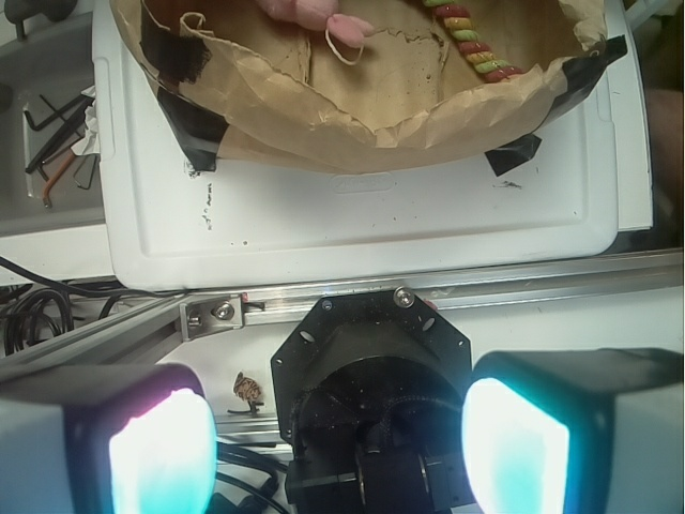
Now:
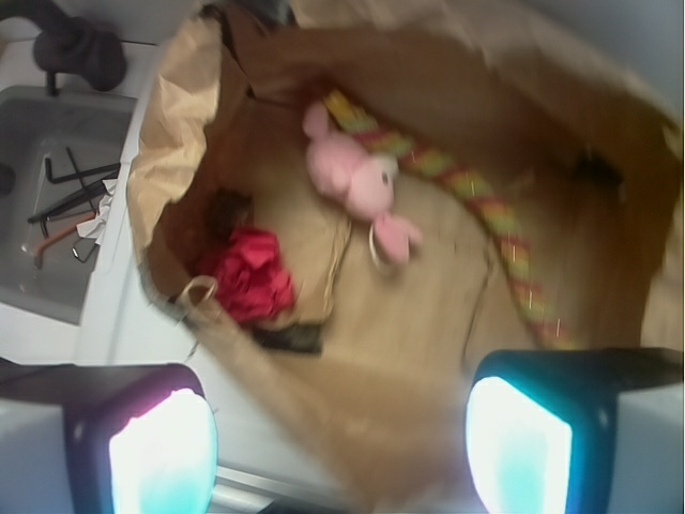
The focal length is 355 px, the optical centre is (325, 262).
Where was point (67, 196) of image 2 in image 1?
[54, 135]
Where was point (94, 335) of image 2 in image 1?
[117, 218]
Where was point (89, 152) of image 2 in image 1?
[61, 91]
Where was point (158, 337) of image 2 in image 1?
[173, 201]
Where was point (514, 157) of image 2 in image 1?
out of view
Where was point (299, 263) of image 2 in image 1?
hidden
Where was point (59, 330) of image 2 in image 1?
[84, 234]
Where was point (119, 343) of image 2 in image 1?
[140, 217]
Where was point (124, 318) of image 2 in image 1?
[138, 194]
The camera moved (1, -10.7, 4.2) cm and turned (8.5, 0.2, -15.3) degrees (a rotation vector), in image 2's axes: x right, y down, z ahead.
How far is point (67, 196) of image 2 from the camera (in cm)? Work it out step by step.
In image 1: (54, 135)
Lens distortion: too large to triangulate
Depth by eye ≈ 41.9 cm
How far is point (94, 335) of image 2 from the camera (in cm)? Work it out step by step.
In image 1: (117, 218)
Lens distortion: too large to triangulate
Depth by eye ≈ 29.3 cm
